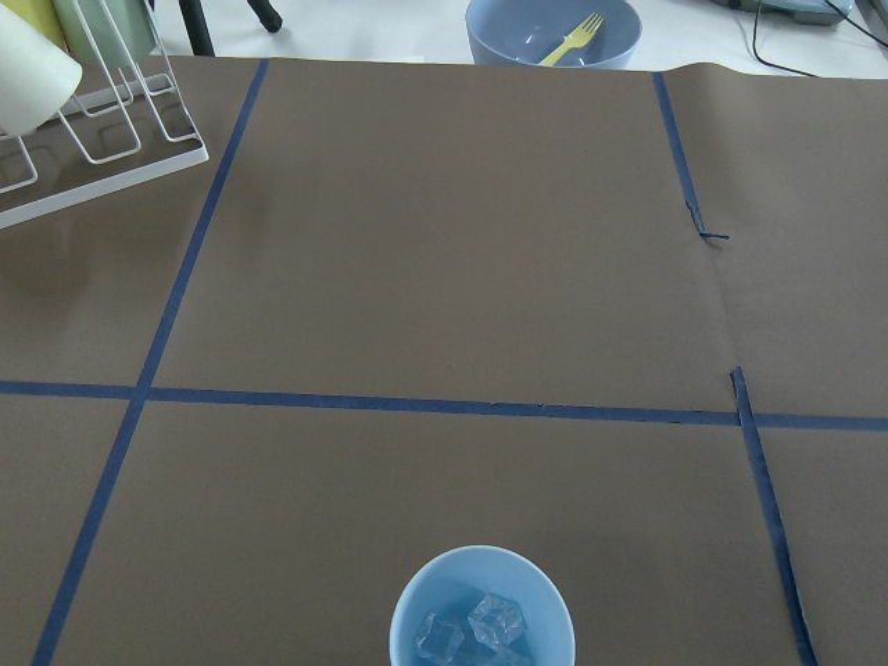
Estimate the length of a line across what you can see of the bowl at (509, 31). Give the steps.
Actual size ≈ 19.1 cm
Edge pixels: (468, 33), (640, 33)
Apparent size = 640 − 468 = 172 px
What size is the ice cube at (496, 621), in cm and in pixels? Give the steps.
Actual size ≈ 2.6 cm
Edge pixels: (478, 640), (515, 603)
Apparent size = √((515 − 478)² + (640 − 603)²) = 52 px
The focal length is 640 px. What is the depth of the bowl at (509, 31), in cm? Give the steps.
Depth = focal length × actual size ÷ apparent size = 640 × 19.1 ÷ 172 = 71.1 cm
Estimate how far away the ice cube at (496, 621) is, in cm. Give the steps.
Depth = focal length × actual size ÷ apparent size = 640 × 2.6 ÷ 52 = 32.0 cm
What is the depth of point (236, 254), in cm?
50.2
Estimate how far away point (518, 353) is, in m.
0.45
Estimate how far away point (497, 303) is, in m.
0.48
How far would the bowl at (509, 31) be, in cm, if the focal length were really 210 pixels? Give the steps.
Depth = focal length × actual size ÷ apparent size = 210 × 19.1 ÷ 172 = 23.3 cm
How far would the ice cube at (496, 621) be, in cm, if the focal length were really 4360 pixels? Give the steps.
Depth = focal length × actual size ÷ apparent size = 4360 × 2.6 ÷ 52 = 218.0 cm
